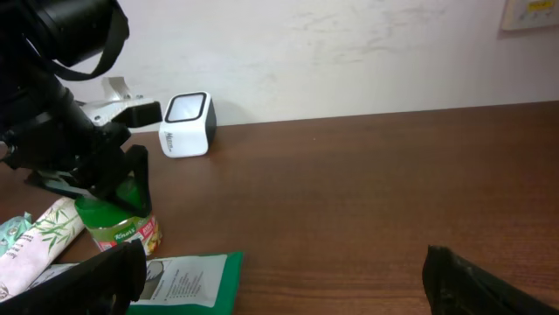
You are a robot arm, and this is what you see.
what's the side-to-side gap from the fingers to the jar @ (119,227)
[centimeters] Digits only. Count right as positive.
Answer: -16.3
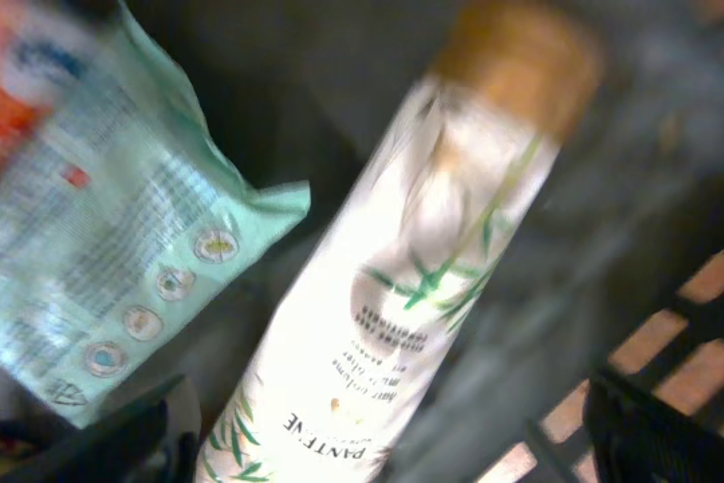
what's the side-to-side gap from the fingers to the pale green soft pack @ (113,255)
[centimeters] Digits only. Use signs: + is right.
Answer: -9.0
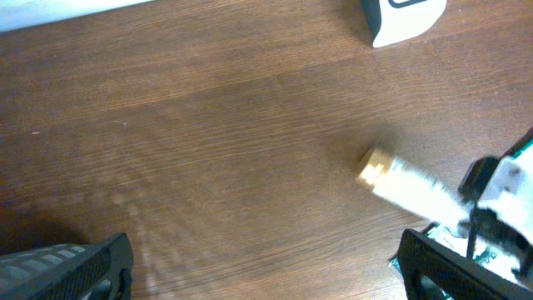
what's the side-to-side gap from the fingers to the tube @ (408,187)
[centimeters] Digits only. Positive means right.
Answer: +18.9
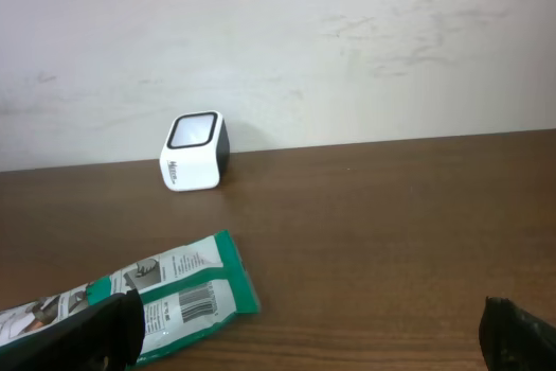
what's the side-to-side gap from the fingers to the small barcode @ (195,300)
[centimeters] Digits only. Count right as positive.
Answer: -9.9
